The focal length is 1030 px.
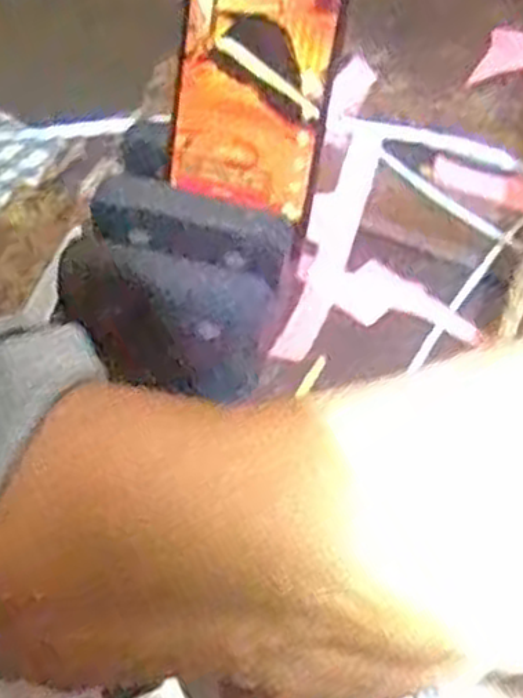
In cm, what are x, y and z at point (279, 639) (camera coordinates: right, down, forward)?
(0.4, 5.9, 21.1)

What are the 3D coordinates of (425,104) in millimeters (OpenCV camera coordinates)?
(110, -164, 686)

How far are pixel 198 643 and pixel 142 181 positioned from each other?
0.343 meters

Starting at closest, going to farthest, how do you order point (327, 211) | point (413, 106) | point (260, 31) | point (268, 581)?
point (268, 581) < point (260, 31) < point (327, 211) < point (413, 106)

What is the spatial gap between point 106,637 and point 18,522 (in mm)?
31

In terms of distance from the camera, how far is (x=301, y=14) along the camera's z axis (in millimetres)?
475

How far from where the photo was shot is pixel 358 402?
21.9 cm

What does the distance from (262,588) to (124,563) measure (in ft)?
0.097

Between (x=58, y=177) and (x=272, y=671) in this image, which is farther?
(x=58, y=177)

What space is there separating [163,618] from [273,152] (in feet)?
1.103

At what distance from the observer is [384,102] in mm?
668

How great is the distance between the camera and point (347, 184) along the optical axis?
1.991ft

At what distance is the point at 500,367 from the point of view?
227mm

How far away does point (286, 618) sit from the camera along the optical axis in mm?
207

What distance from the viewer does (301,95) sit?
0.492 meters

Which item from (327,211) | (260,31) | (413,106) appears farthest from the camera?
(413,106)

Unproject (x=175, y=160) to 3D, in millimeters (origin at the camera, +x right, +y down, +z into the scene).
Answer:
(-44, -97, 526)

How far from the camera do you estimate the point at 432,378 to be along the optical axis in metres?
0.222

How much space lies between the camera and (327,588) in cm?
19.8

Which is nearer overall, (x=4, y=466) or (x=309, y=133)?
(x=4, y=466)

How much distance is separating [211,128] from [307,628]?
1.166 ft

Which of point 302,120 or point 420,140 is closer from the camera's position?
point 302,120
